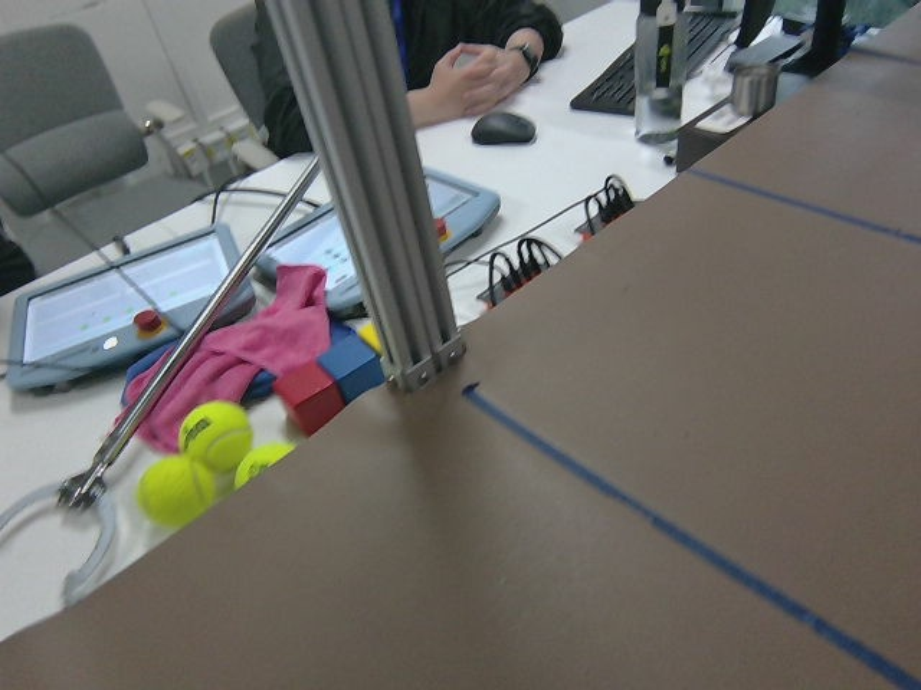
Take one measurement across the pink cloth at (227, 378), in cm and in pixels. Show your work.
Real size ≈ 24.5 cm
Edges: (151, 446), (325, 292)
Size in the image = √((325 - 151)² + (446 - 292)²) = 232 px
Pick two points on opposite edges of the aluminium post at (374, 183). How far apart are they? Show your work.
Real size ≈ 6.4 cm
Edges: (331, 198), (421, 168)
Size in the image = √((421 - 331)² + (198 - 168)²) = 95 px
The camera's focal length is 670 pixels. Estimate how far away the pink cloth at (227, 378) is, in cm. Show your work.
Depth = focal length × real size / size in the image = 670 × 24.5 / 232 = 70.8 cm
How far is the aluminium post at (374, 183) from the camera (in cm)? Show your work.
Depth = focal length × real size / size in the image = 670 × 6.4 / 95 = 45.1 cm
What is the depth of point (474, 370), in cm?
55.5
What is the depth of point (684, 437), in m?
0.473
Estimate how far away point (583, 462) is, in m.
0.470
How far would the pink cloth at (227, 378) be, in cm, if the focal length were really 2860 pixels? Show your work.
Depth = focal length × real size / size in the image = 2860 × 24.5 / 232 = 302.0 cm
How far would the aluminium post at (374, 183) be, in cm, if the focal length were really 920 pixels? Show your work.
Depth = focal length × real size / size in the image = 920 × 6.4 / 95 = 62.0 cm
